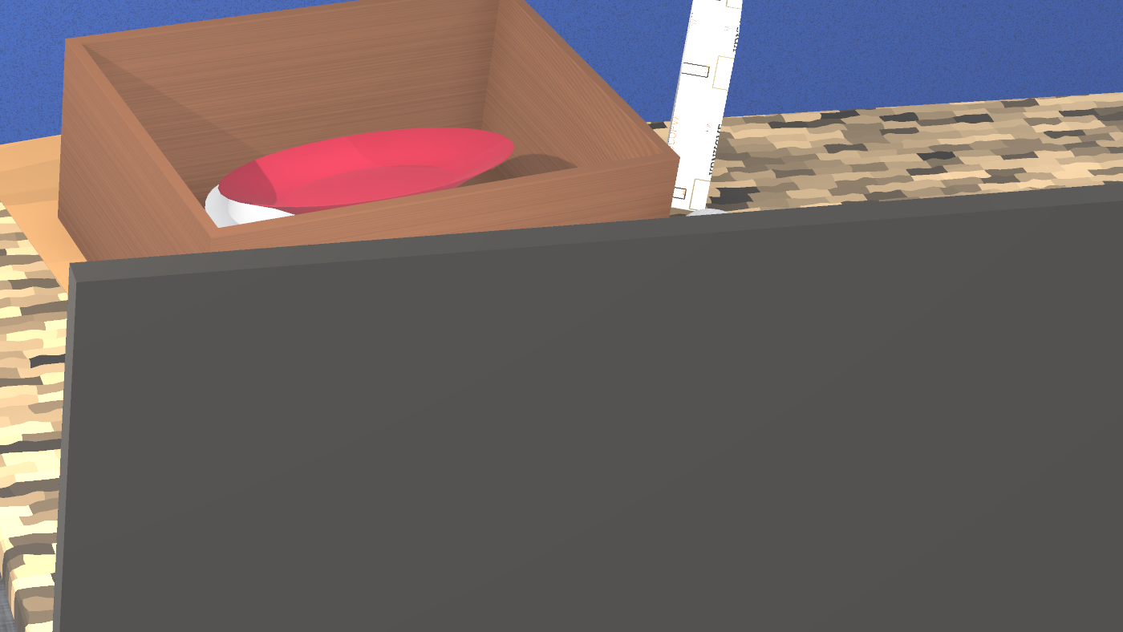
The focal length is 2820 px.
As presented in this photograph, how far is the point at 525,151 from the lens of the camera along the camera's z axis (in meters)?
2.442

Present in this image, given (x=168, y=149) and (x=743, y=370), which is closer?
(x=743, y=370)

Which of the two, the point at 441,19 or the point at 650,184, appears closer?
the point at 650,184

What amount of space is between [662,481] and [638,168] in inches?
17.03

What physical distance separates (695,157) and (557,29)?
0.471m

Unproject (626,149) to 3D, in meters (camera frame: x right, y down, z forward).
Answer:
(0.053, -0.135, 2.287)

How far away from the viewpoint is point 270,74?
2.362 metres

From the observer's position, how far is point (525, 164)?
2447mm

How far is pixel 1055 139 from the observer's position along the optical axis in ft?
8.842

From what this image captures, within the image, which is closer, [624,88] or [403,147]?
[403,147]

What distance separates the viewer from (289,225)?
207.8 centimetres

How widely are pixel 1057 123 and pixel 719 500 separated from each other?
97.4 cm

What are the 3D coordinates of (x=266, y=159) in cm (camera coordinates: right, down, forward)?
(-24.7, -13.1, 236.5)

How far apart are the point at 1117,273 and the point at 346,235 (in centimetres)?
58.0

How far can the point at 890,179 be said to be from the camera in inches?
101.97

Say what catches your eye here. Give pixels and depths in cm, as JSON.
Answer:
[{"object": "plate", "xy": [366, 168], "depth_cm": 236.4}]

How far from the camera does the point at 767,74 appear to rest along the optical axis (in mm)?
3019

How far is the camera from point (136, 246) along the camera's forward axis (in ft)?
7.190
